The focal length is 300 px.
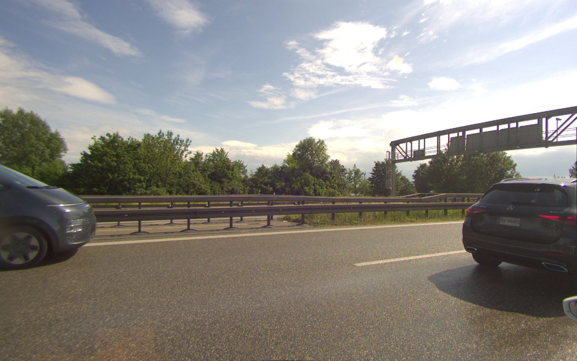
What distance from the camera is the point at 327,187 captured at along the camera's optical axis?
42.2m

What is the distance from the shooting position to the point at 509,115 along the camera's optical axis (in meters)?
27.8

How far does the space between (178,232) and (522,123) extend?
32339 mm

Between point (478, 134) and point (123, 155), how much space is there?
35.5m

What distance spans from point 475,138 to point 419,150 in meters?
7.18

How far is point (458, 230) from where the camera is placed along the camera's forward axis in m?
4.89

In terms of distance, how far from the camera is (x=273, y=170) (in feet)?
130

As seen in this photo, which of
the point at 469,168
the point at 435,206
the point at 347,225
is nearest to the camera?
the point at 347,225

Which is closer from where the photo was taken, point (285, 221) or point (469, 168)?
point (285, 221)

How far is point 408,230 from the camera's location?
9.44 m

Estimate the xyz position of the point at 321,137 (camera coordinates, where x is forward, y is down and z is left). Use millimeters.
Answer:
(43110, -6275, -4515)

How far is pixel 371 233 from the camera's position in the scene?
8.56m

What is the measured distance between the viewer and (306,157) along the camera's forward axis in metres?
44.7

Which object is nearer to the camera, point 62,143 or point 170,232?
point 170,232

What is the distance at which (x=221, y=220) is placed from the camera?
1138cm

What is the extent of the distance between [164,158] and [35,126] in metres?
12.6

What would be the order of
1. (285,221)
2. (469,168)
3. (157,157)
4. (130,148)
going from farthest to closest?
1. (469,168)
2. (157,157)
3. (130,148)
4. (285,221)

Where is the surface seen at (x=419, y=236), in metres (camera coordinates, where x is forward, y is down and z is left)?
(8.40, 1.46, -3.65)

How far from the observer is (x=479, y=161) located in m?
52.0

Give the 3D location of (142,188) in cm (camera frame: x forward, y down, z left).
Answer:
(3039, 53, 1517)

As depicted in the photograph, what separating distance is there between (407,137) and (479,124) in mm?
9263

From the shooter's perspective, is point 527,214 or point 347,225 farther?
point 347,225

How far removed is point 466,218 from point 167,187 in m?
32.0
